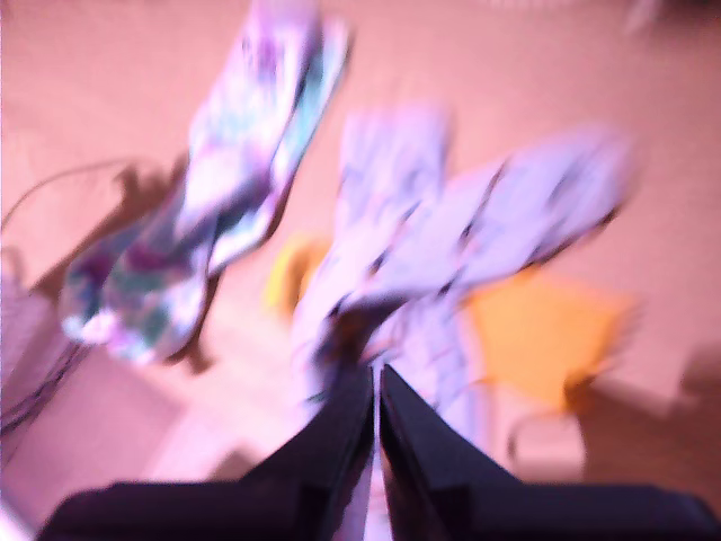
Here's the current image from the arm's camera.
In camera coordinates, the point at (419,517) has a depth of 80 mm.
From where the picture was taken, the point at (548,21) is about 387 mm away.
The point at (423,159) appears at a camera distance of 363 mm.
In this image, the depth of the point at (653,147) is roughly 330 mm.
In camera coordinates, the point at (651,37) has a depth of 360 mm.
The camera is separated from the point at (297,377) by 294 mm.
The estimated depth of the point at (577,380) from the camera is 283 mm.
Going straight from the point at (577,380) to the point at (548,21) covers 271 mm.
